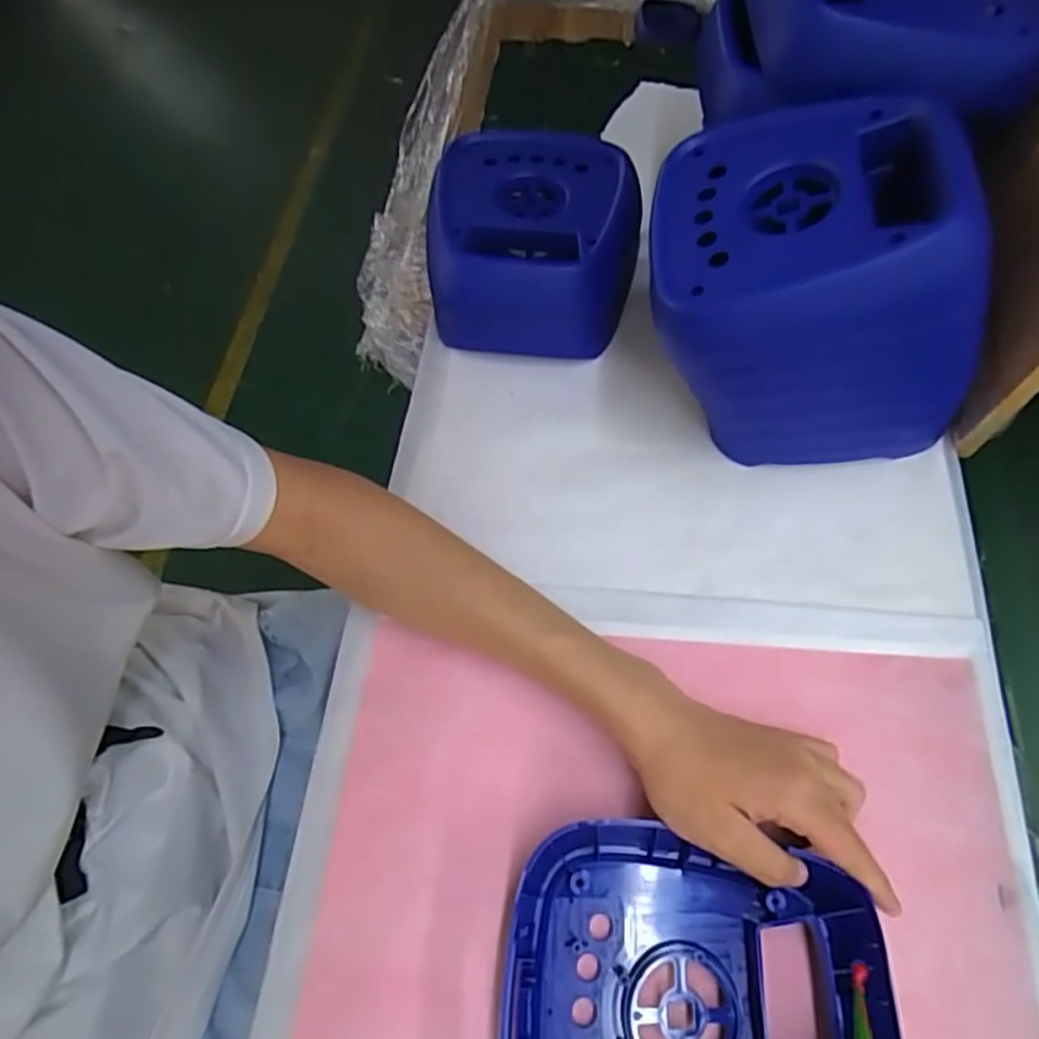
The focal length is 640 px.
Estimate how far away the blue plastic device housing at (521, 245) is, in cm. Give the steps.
Edge pixels: (538, 131), (538, 358)
Real size ≈ 17.7 cm
Size in pixels = 358 - 131 = 227 px
Distance = focal length · real size / size in pixels = 640 · 17.7 / 227 = 49.9 cm
